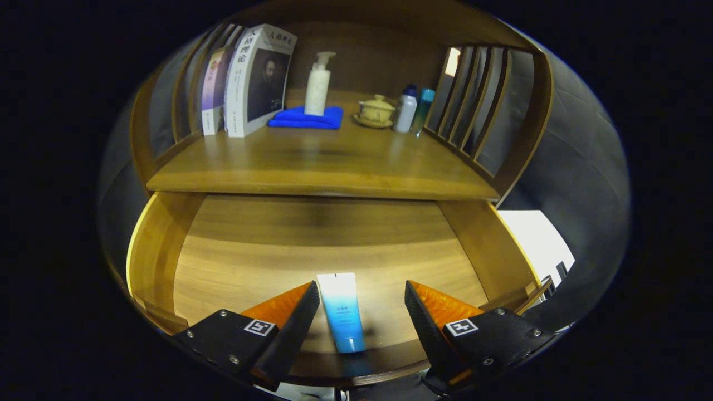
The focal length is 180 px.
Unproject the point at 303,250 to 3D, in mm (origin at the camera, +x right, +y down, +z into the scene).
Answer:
(-81, 68, 241)

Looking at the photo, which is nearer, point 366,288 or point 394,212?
point 366,288

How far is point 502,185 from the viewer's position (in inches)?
9.03

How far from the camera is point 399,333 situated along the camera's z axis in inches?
6.70

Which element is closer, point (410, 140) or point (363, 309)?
point (363, 309)

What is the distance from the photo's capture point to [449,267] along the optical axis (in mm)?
258

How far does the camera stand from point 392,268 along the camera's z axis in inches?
9.59

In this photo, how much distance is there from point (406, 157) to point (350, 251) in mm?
180

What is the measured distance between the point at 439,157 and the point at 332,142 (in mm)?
188

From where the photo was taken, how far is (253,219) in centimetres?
26.2

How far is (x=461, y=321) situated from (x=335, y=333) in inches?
5.26

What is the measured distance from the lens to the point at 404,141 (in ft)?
1.057

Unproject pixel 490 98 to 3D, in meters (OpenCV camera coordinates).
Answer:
(0.243, -0.236, 0.209)

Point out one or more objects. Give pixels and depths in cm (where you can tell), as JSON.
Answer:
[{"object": "countertop", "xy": [333, 162], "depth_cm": 20.7}, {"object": "white-and-blue tube", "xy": [342, 312]}, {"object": "folded blue cloth", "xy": [307, 118], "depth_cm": 28.7}, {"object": "wooden drawer", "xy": [162, 245]}, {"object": "saucer", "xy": [376, 125], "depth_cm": 33.9}, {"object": "white pump bottle", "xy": [318, 83], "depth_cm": 26.8}]

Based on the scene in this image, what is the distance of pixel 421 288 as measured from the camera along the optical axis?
125 millimetres

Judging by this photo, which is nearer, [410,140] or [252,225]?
[252,225]

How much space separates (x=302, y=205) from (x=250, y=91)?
25.1 cm

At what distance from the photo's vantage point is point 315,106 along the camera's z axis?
0.306 metres
